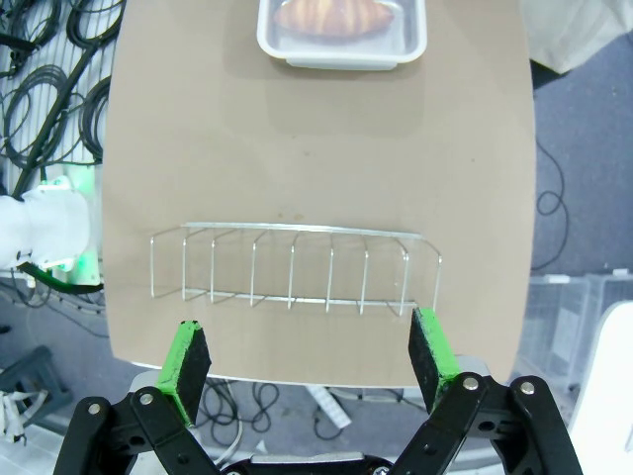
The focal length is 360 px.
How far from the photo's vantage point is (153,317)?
18.26 inches

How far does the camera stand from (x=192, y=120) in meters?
0.44

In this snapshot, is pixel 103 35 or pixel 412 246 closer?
pixel 412 246

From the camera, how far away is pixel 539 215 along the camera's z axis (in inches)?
51.24

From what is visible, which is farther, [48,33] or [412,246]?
[48,33]

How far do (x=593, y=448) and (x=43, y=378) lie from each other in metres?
2.21

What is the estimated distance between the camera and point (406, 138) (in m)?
0.43

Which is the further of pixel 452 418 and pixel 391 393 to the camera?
pixel 391 393

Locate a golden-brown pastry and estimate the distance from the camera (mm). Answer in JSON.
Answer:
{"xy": [332, 15], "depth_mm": 378}

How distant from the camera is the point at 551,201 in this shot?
1295 mm

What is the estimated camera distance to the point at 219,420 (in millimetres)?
1495

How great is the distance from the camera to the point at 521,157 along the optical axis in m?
0.42

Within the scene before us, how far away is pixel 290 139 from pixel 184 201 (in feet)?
0.53

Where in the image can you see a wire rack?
(296, 267)

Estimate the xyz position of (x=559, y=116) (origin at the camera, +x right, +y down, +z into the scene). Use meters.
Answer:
(1.039, -0.554, 1.251)

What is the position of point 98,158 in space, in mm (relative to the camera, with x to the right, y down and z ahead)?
(-414, -158, 568)

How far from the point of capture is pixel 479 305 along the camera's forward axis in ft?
1.45

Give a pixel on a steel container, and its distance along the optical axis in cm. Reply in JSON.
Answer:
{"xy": [340, 40], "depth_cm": 39.0}

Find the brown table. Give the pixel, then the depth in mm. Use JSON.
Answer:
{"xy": [298, 149], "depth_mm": 436}

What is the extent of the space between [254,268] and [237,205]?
83 millimetres

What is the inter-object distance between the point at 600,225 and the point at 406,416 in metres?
1.26
